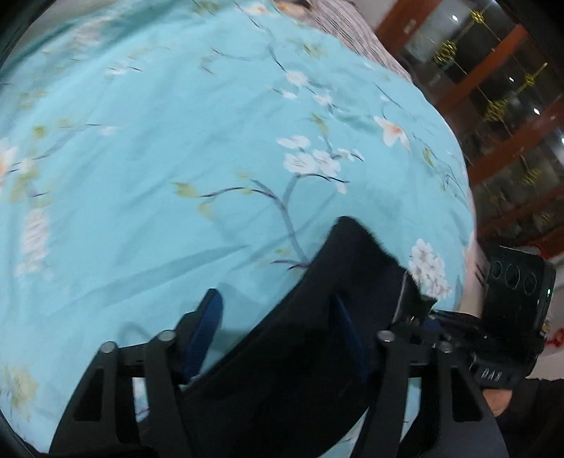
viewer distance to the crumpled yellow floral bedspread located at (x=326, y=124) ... Not in this picture
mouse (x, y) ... Can't see any mouse
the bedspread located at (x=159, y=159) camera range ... 0.137 m
